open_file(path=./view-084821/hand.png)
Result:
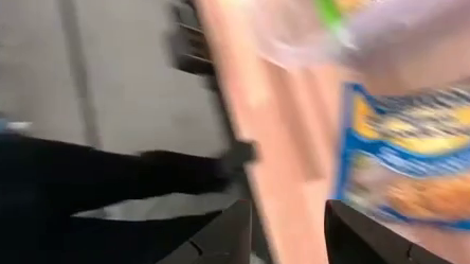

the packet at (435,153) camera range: 9 inches.
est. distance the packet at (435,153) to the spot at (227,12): 12 inches.
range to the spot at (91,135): 84 inches.
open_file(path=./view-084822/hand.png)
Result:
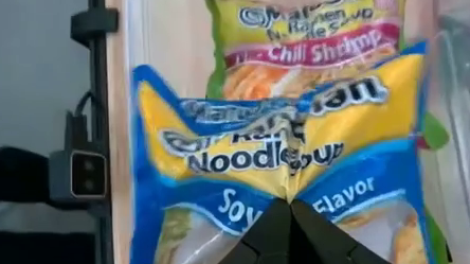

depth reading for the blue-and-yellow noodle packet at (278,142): 4 inches.
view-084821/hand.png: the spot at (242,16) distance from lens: 16 inches.
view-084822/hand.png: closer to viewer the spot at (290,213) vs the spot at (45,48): The spot at (290,213).
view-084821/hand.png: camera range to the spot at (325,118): 14 inches.
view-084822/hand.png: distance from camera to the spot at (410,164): 4 inches.
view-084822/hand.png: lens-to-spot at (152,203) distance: 5 inches.
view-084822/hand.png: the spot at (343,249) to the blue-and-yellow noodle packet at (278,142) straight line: 2 inches.
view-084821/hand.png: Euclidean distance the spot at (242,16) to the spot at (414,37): 8 inches.
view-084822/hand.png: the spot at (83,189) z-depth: 13 inches.
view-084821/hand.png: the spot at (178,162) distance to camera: 47 inches.
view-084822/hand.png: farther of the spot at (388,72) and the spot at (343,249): The spot at (388,72).
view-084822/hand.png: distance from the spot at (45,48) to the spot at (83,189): 58 inches.
